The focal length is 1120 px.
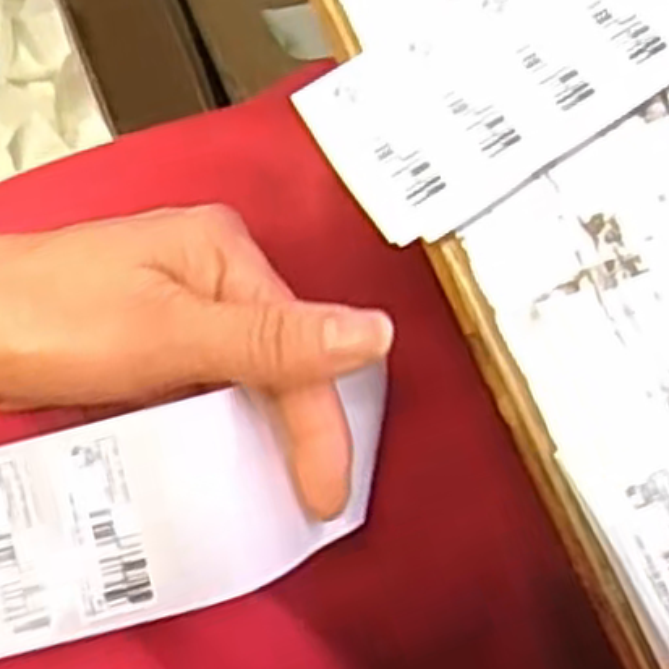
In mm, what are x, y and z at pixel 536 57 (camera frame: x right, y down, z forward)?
(58, -79, 315)

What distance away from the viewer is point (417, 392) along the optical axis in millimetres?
406

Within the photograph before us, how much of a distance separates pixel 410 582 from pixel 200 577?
0.13m

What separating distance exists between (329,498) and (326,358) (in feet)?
0.15

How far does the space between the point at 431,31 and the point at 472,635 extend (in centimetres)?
21.1

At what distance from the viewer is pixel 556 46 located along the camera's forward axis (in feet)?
1.04

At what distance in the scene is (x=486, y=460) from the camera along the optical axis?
16.24 inches

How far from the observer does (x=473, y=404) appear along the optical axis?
1.350 ft

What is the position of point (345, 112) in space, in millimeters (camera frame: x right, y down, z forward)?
(3, -62, 310)

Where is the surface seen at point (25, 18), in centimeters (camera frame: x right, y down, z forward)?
(-29.8, -30.4, 106.2)

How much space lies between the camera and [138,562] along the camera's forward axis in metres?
0.29

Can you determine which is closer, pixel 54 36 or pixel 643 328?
pixel 643 328

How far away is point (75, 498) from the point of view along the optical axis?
0.945ft

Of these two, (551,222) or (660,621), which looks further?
(551,222)

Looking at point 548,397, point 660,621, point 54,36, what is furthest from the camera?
point 54,36

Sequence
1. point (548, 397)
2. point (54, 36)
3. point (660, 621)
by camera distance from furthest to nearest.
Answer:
point (54, 36)
point (548, 397)
point (660, 621)

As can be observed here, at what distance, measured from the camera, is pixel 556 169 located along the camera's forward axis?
313 millimetres

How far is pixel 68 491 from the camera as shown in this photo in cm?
28.8

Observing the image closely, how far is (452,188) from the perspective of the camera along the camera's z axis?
0.31 metres

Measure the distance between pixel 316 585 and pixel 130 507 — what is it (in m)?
0.12

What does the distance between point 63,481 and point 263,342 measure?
0.06 m

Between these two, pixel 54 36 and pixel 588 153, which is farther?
pixel 54 36

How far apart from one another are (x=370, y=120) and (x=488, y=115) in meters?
0.03
